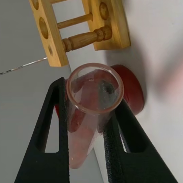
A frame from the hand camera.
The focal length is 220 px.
At what distance from the camera does the spot at column 17, row 61 appear?
Answer: 16.0 inches
What is the Euclidean distance between the spot at column 11, row 0 and the spot at column 32, row 106?
Answer: 8.1 inches
Camera-to-spot at column 11, row 0 range?
Answer: 15.1 inches
